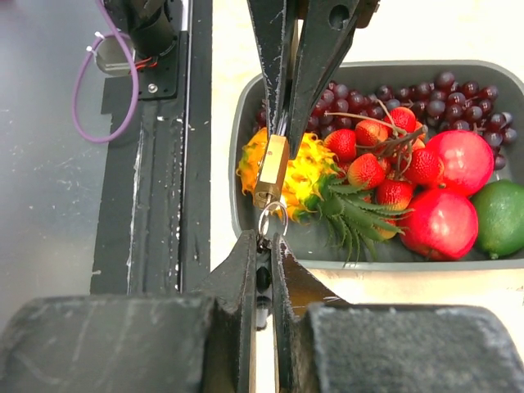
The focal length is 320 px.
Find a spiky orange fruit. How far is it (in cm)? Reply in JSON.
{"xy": [366, 172], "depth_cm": 34.3}
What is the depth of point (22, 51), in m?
0.533
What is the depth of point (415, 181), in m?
0.338
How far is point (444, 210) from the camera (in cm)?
32.4
